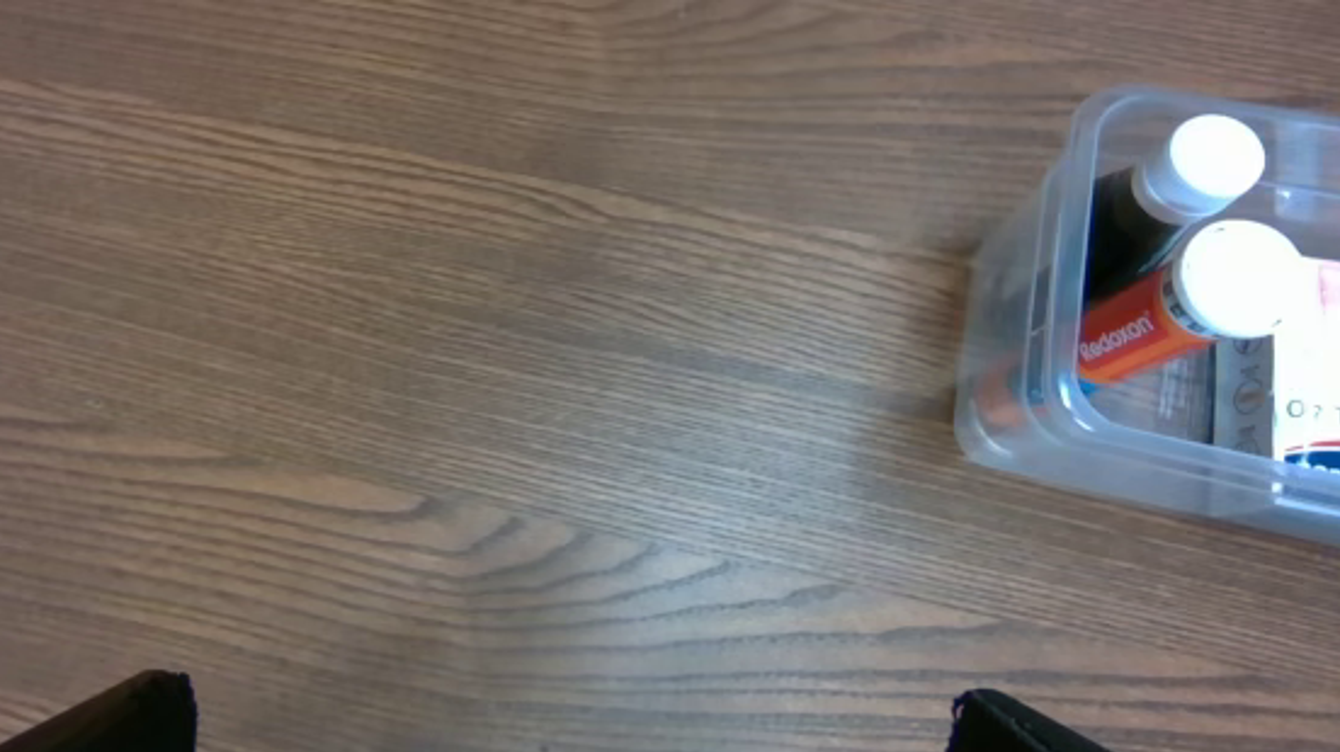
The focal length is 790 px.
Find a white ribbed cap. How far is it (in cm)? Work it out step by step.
Pixel: (1205, 168)
Opposite edges: (1167, 138), (1232, 203)
Apparent size = √((1232 − 1167)² + (203 − 138)²) = 92 px
Actual size ≈ 2.9 cm
Distance = focal length × actual size / apparent size = 790 × 2.9 / 92 = 24.9 cm
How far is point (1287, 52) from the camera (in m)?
0.389
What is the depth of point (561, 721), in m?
0.328
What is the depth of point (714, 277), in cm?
36.7
